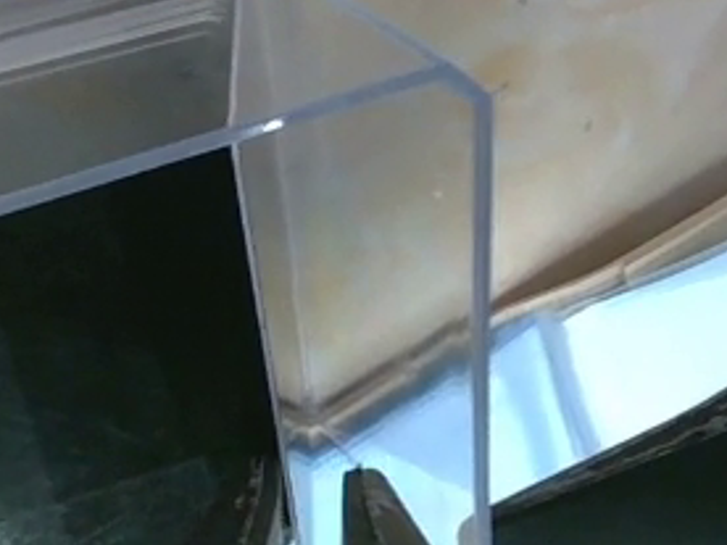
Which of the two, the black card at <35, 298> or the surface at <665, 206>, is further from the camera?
surface at <665, 206>
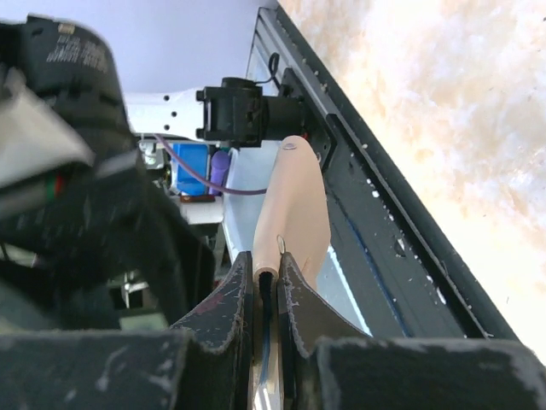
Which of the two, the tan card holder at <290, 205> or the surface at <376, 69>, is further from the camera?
surface at <376, 69>
